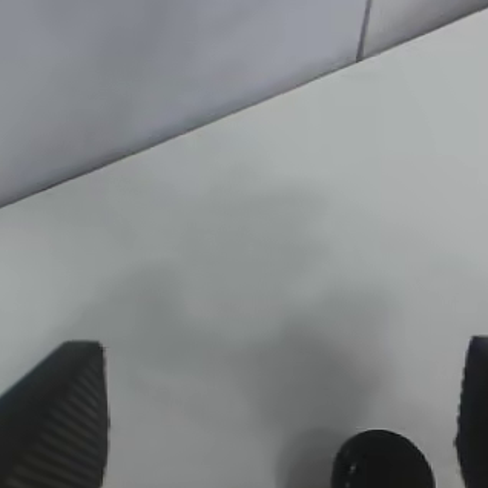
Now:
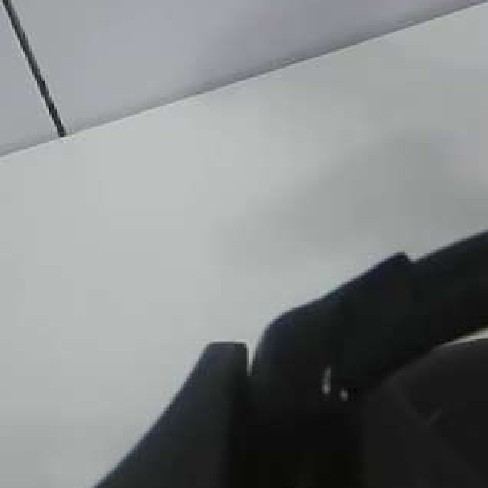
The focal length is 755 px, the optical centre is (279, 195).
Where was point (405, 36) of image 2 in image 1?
[139, 158]
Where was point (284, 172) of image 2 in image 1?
[45, 311]
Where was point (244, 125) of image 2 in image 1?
[8, 258]
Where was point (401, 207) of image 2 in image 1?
[133, 347]
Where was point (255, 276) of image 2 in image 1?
hidden
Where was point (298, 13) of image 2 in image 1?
[49, 151]
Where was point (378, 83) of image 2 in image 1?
[117, 214]
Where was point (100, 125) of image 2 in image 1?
out of view
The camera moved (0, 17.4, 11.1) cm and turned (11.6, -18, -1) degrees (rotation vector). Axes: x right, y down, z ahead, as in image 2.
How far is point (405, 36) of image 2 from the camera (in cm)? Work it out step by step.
Match in image 1: (139, 158)
Lens distortion: small
Without the rotation = (139, 158) rotated by (-11.6, 18, 1) degrees = (378, 312)
Shift in y = 312 - 36 = 276 px
Pixels from centre = 312 - 195 = 117 px
Depth = (focal length * move down - pixels from centre * move ahead) / shift = (755 * 17.4 - 117 * 11.1) / 276 = (13137 - 1298.7) / 276 = 11838.3 / 276 = 42.9 cm
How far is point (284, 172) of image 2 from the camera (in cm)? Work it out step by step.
Match in image 1: (45, 311)
Lens distortion: small
Without the rotation = (45, 311) rotated by (-11.6, 18, 1) degrees = (281, 464)
Shift in y = 464 - 172 = 292 px
Pixels from centre = 464 - 195 = 269 px
Depth = (focal length * move down - pixels from centre * move ahead) / shift = (755 * 17.4 - 269 * 11.1) / 292 = (13137 - 2985.9) / 292 = 10151.1 / 292 = 34.8 cm
